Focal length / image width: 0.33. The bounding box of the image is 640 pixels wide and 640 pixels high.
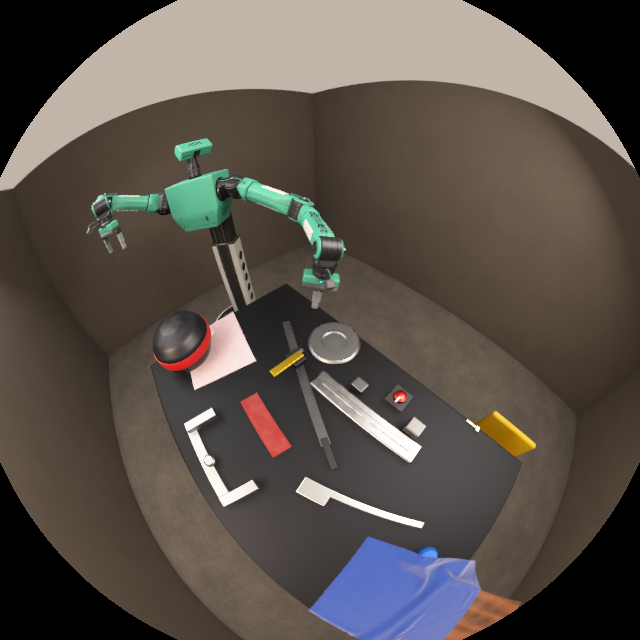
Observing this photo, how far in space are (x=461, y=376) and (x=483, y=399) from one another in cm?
31.6

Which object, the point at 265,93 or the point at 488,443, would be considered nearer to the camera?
the point at 488,443

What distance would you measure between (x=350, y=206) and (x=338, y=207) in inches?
8.72

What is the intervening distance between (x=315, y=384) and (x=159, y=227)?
220.8 cm

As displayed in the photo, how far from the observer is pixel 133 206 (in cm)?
71.5

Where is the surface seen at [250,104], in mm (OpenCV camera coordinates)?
(-765, -2373, 1355)

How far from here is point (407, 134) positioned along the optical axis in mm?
1360

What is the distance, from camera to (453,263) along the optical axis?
1.83 metres

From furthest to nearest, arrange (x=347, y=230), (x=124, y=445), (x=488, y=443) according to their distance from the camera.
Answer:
(x=347, y=230)
(x=124, y=445)
(x=488, y=443)

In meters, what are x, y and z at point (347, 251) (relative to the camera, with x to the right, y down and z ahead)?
(0.402, -1.001, 2.958)

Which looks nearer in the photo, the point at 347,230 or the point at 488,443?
the point at 488,443

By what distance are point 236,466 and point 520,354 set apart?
8.810 feet

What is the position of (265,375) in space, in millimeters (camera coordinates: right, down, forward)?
(-228, 233, 844)

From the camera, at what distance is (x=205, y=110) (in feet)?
3.70

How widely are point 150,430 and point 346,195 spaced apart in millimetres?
3342

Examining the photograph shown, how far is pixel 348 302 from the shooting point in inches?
89.27

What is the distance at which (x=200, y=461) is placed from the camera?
1.848 feet

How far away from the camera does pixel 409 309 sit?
7.159ft

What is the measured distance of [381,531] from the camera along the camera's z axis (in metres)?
0.41

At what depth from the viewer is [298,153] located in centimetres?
216.8

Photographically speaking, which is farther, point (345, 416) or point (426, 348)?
point (426, 348)

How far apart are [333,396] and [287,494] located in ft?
1.32

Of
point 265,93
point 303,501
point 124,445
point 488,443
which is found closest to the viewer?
point 303,501
